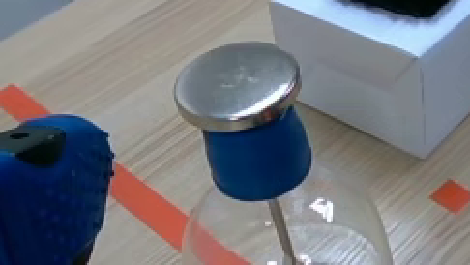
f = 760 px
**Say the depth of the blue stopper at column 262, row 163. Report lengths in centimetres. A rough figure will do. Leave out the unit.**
28

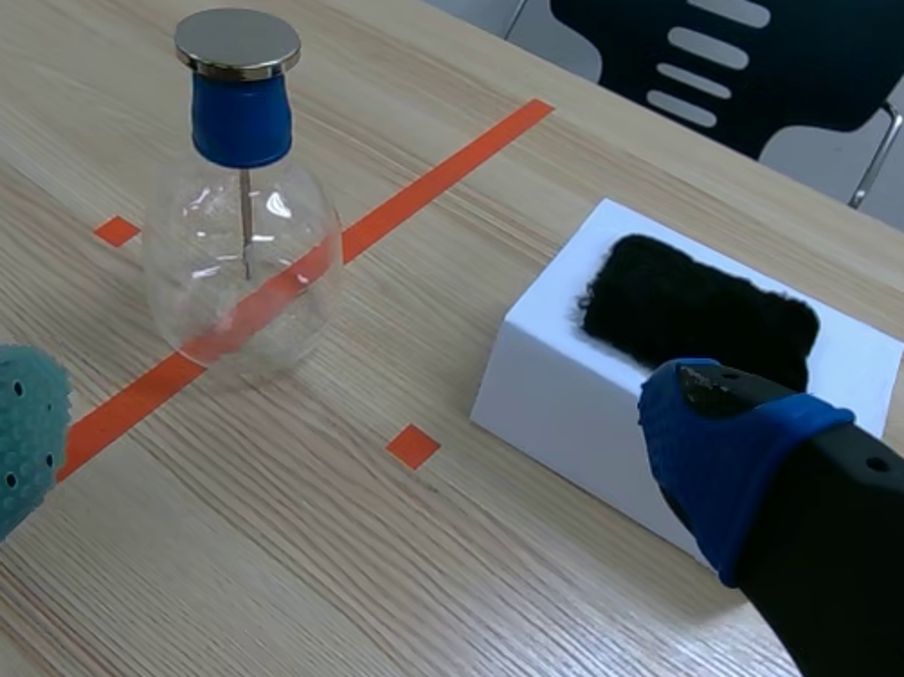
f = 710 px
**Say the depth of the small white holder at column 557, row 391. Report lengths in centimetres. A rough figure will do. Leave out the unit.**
30

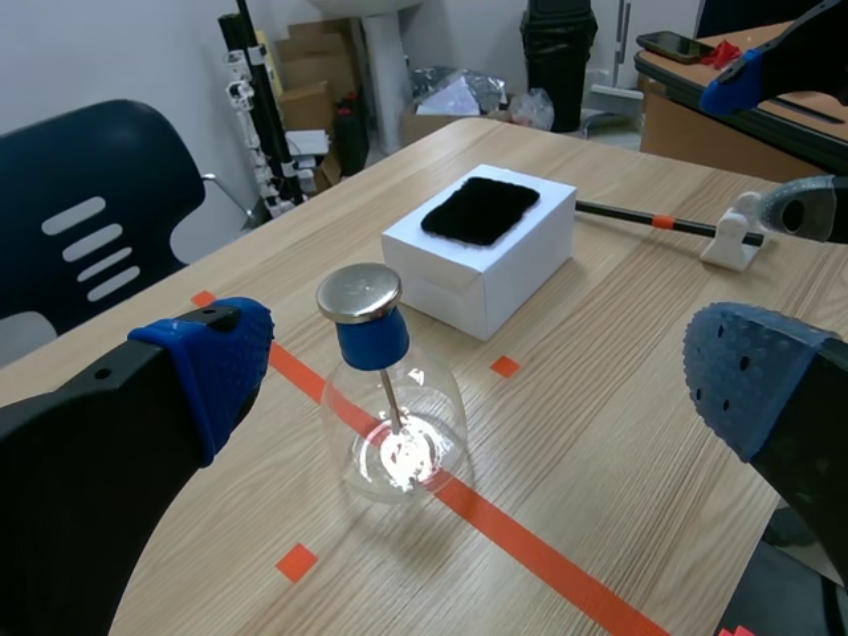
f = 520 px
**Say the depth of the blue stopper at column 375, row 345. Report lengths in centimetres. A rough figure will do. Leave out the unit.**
29

